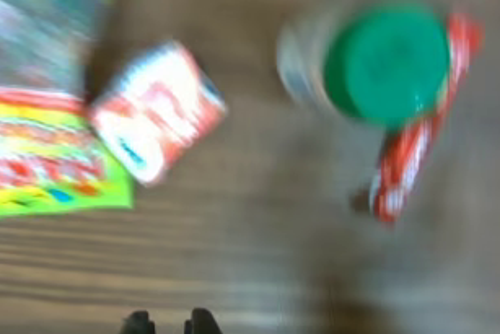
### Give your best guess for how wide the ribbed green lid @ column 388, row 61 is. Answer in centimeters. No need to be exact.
I'd put it at 7 cm.

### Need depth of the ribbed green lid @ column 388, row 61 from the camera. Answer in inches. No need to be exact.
11 in, roughly.

